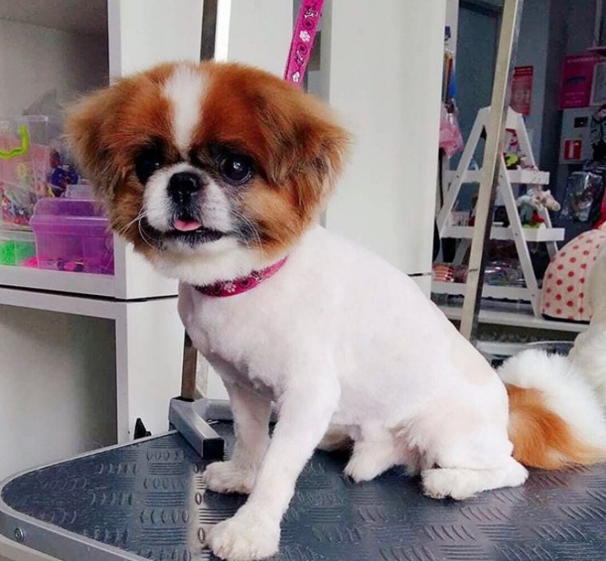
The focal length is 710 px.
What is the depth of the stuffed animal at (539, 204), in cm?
188.2
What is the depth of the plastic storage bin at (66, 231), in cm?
110.1
